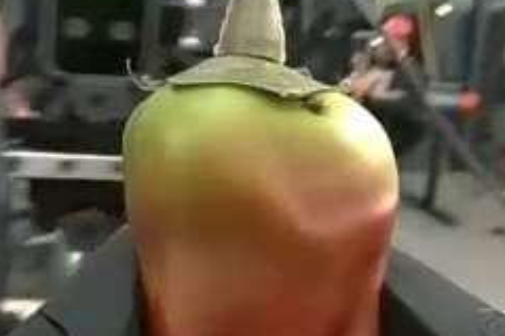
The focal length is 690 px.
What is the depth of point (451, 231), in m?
4.045
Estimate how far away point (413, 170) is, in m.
4.646
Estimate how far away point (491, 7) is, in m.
4.472
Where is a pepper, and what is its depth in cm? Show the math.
Location: (263, 189)
Opposite edges: (129, 226), (394, 226)
Size in pixels = 394 - 129 = 265 px
True size: about 3.2 cm
Distance = focal length * true size / size in pixels = 690 * 3.2 / 265 = 8.3 cm
